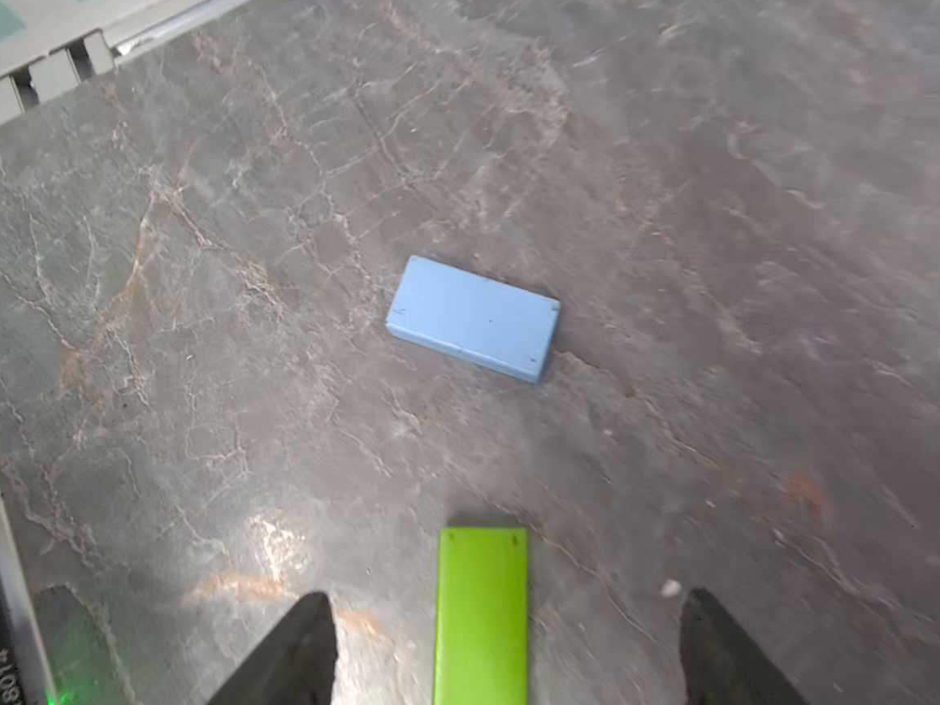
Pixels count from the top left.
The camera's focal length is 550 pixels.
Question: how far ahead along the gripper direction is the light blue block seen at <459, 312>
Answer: 12.2 centimetres.

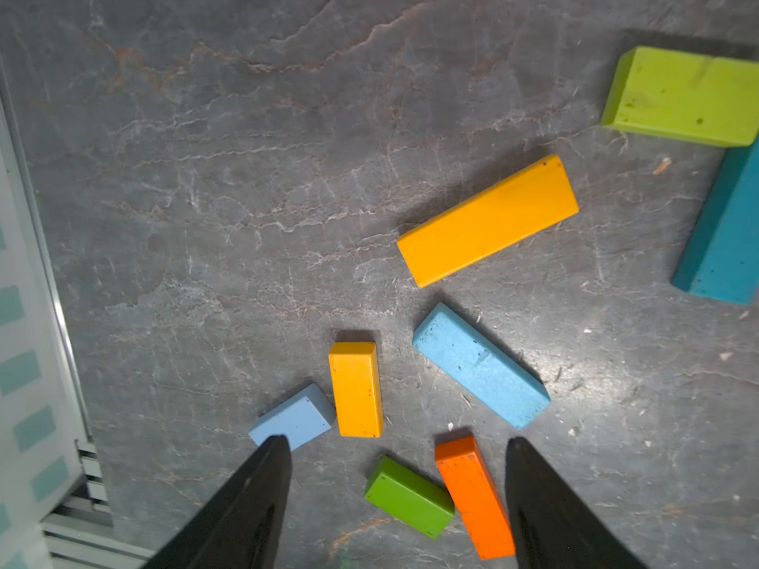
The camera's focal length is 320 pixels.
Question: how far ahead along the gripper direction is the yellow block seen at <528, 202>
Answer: 9.6 centimetres.

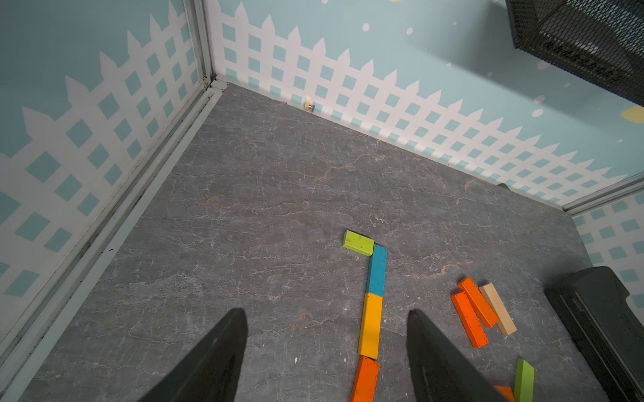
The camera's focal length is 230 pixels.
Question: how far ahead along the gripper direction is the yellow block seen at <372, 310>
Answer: 20.1 centimetres.

